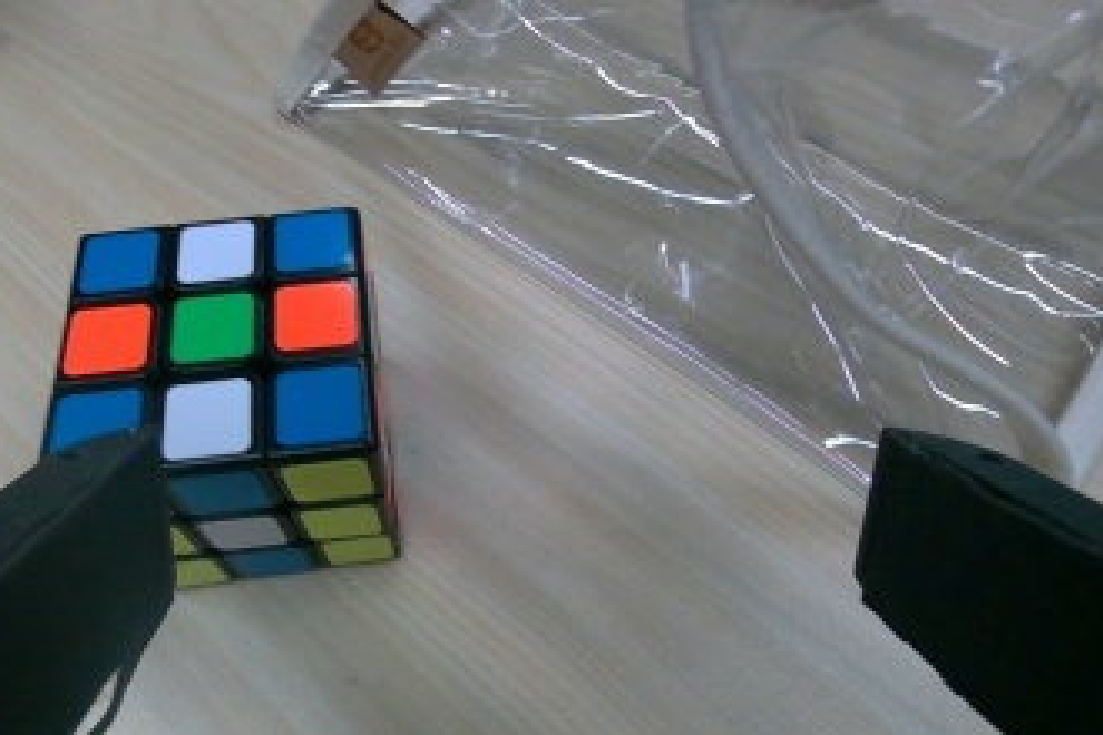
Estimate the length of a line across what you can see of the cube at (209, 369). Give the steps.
True size ~ 7.4 cm
Edge pixels: (194, 225), (231, 577)
Size in the image = sqrt((231 - 194)**2 + (577 - 225)**2) = 354 px
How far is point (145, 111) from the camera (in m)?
0.251
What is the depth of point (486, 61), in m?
0.262
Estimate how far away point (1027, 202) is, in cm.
22.2
